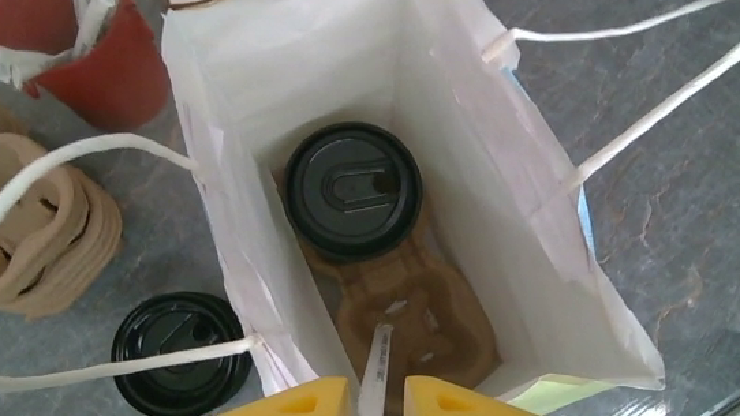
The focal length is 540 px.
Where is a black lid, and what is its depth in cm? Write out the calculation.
Position in the image: (352, 179)
Endpoints: (342, 124), (364, 258)
Size in pixels = sqrt((364 - 342)^2 + (258 - 124)^2) = 136 px
Real size ≈ 8.5 cm
Depth = focal length * real size / size in pixels = 540 * 8.5 / 136 = 33.8 cm
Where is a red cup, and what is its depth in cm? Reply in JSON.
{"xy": [116, 87], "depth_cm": 42.6}
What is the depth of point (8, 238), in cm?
38.7
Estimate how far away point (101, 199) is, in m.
0.39
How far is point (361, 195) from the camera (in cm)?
33.2
